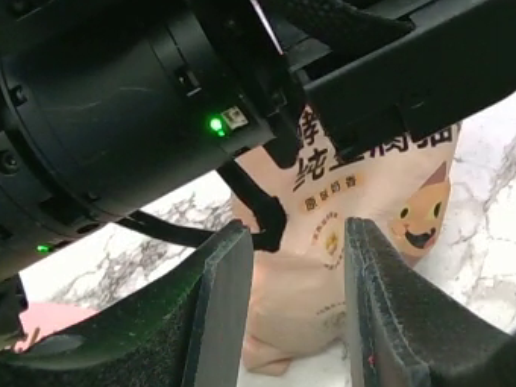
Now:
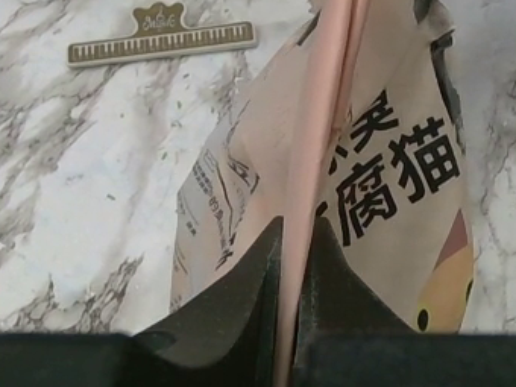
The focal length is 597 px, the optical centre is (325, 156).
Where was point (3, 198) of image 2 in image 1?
hidden
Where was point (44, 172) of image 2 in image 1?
hidden
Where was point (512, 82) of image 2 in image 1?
out of view
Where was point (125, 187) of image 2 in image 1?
hidden
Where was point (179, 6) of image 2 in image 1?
hidden
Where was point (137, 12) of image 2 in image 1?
hidden
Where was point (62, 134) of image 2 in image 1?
hidden
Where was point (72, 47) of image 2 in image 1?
hidden
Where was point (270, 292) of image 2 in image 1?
on the gripper
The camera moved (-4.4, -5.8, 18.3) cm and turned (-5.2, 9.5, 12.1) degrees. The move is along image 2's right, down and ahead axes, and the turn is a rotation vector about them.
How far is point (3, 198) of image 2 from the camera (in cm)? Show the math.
Same point in image 1: hidden, so can't triangulate
Depth by eye: about 40.5 cm
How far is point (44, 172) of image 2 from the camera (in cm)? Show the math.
Same point in image 1: hidden, so can't triangulate
Depth by eye: about 41.5 cm
